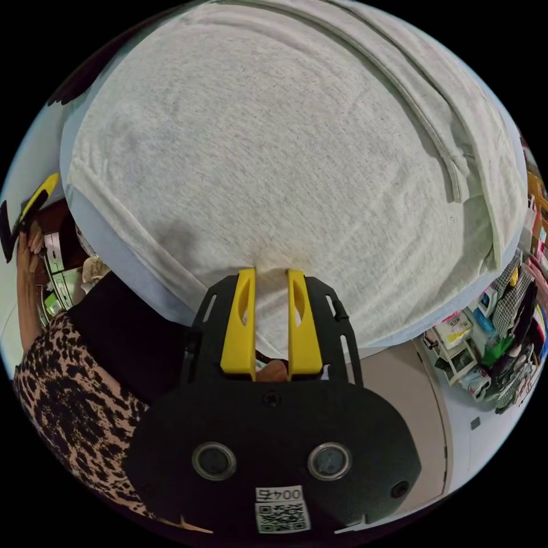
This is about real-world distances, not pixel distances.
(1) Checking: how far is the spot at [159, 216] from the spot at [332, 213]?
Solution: The actual distance between the spot at [159, 216] and the spot at [332, 213] is close to 0.219 metres.
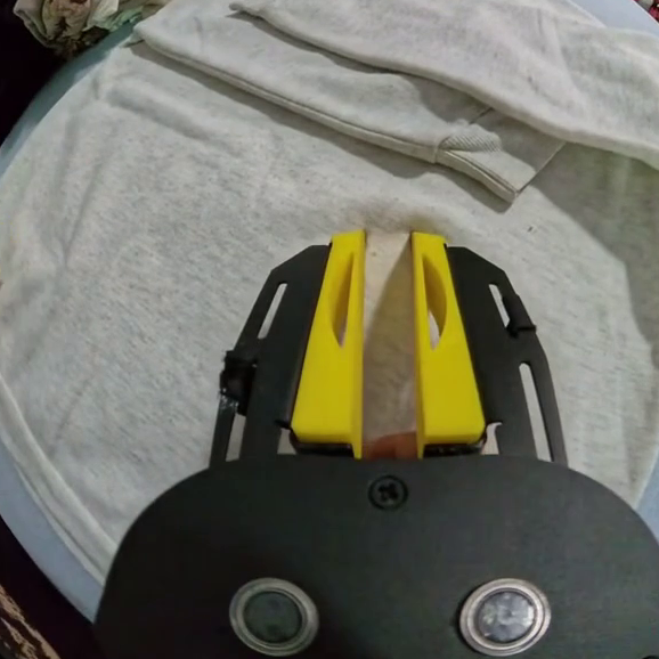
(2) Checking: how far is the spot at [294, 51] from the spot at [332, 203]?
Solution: The actual distance between the spot at [294, 51] and the spot at [332, 203] is close to 0.194 metres.
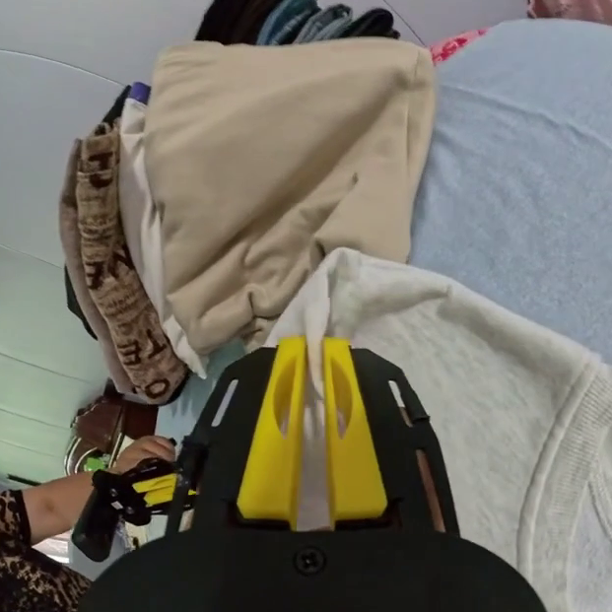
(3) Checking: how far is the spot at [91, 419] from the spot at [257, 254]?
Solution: The actual distance between the spot at [91, 419] and the spot at [257, 254] is close to 1.542 metres.
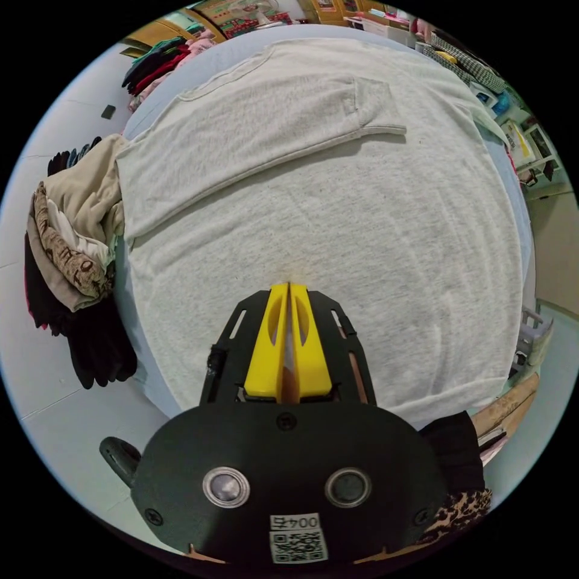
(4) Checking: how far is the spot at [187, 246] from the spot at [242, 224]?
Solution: The actual distance between the spot at [187, 246] and the spot at [242, 224] is close to 0.110 metres.
